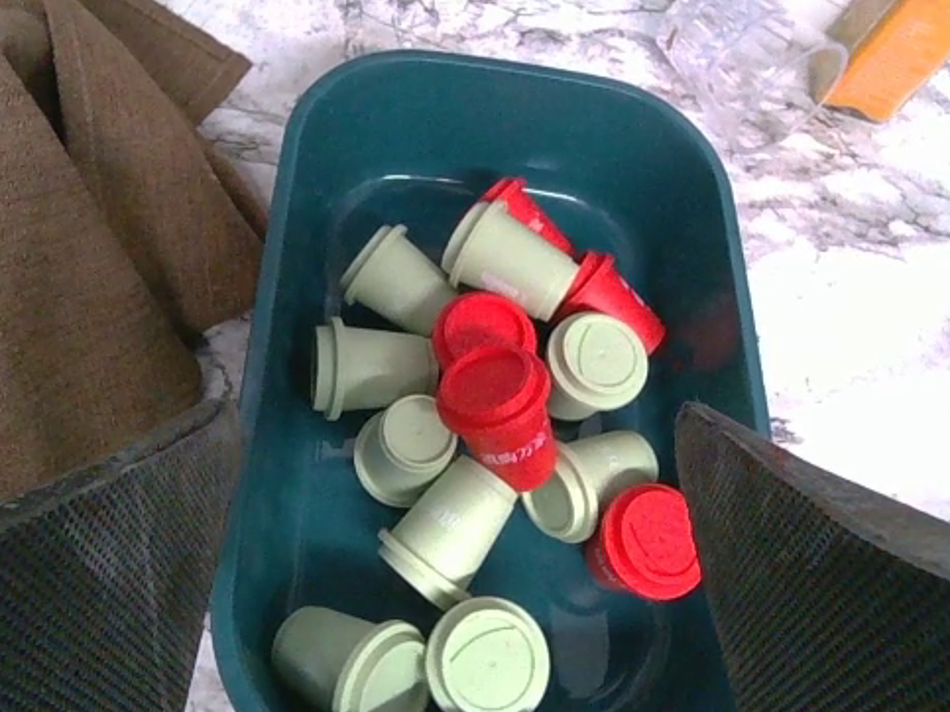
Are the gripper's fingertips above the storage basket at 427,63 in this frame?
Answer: No.
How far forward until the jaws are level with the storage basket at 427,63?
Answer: Around 17.7 cm forward.
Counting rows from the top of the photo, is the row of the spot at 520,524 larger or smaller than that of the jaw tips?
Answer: The row number is larger for the spot at 520,524.
